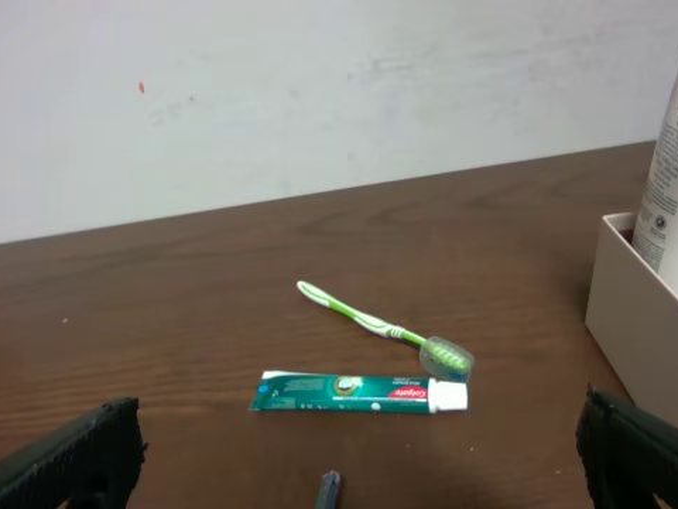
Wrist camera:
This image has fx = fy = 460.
- How far left or right of the fingertips is the green toothbrush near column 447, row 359 in mm?
- Close to 64 millimeters to the right.
- how far till the fingertips are even with the green toothbrush
Give it in mm.
- 174 millimeters or so.
